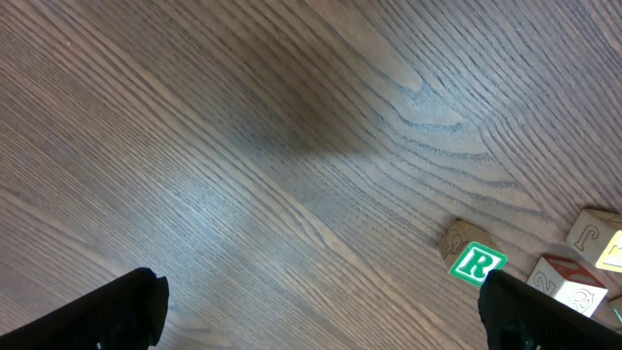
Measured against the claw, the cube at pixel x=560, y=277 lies right.
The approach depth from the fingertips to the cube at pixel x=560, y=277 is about 97 millimetres.
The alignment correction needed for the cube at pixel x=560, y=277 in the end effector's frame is 177 millimetres to the right and 91 millimetres down.
